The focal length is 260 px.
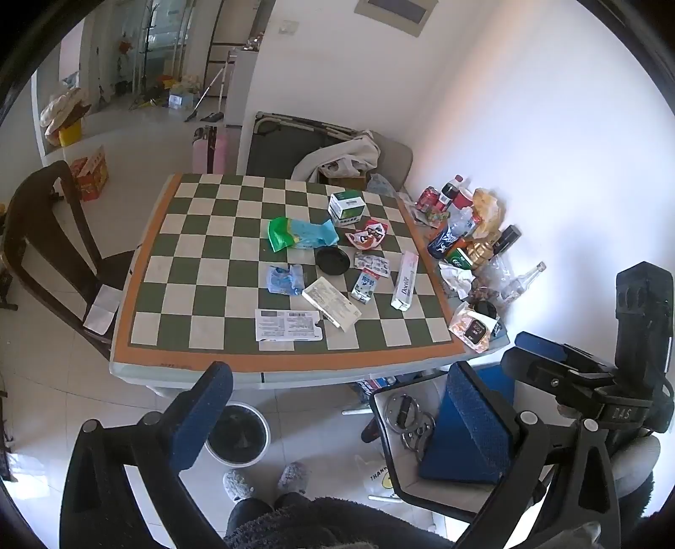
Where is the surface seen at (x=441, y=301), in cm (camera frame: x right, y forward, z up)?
(33.3, 81.1, -4.4)

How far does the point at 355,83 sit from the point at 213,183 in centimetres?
101.3

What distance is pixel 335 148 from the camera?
1.310 m

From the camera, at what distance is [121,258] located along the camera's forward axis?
80.9cm

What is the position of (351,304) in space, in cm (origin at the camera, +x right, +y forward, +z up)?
(2.7, 67.8, -4.1)

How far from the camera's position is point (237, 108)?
2.080m

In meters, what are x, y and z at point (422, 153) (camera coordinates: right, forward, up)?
(0.460, 1.256, 0.759)

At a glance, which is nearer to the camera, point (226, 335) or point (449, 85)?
point (226, 335)

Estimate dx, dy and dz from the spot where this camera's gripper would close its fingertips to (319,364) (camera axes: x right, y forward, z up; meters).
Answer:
(-0.048, 0.427, -0.135)

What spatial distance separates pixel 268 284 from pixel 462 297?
0.605 m

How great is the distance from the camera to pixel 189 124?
6.972ft

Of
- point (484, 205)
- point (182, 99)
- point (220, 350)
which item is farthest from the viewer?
point (182, 99)

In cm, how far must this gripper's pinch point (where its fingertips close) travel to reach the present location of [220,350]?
45.4

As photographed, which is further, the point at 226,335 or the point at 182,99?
the point at 182,99

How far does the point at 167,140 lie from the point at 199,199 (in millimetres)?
2166

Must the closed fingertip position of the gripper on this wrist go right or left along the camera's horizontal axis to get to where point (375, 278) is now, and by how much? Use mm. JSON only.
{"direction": "right", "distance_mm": 103}

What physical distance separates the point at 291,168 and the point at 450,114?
0.977 m

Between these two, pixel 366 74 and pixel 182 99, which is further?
pixel 182 99

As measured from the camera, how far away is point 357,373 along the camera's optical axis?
1.931ft

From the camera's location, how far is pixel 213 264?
597 mm

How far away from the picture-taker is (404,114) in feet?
4.157

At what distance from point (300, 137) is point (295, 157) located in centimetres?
13.2

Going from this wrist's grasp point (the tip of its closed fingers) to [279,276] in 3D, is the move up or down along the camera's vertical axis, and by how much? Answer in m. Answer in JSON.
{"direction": "up", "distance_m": 0.066}

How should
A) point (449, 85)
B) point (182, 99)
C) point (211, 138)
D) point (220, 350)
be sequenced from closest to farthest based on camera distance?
1. point (220, 350)
2. point (449, 85)
3. point (211, 138)
4. point (182, 99)

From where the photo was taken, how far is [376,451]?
114.3 cm

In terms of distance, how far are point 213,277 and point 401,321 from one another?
51.3 centimetres

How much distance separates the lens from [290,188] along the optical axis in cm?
86.6
